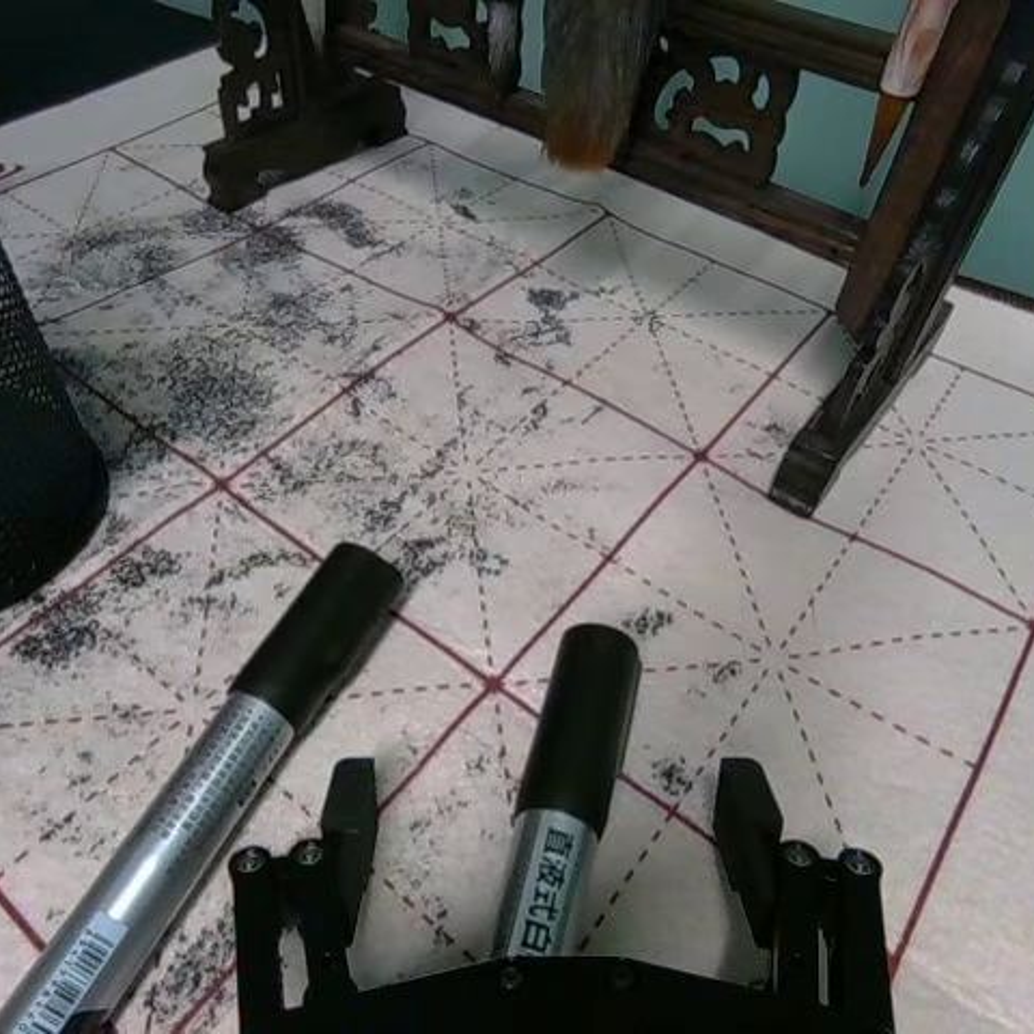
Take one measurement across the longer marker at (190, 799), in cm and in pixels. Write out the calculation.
Physical size ≈ 1.6 cm
Opposite edges: (166, 782), (233, 829)
Size in the image = √((233 - 166)² + (829 - 782)²) = 82 px
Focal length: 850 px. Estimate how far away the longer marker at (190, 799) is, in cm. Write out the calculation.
Depth = focal length · physical size / size in the image = 850 · 1.6 / 82 = 16.6 cm
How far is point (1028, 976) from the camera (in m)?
0.164
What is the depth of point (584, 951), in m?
0.166
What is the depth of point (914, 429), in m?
0.268
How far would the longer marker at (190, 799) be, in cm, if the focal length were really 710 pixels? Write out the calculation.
Depth = focal length · physical size / size in the image = 710 · 1.6 / 82 = 13.9 cm
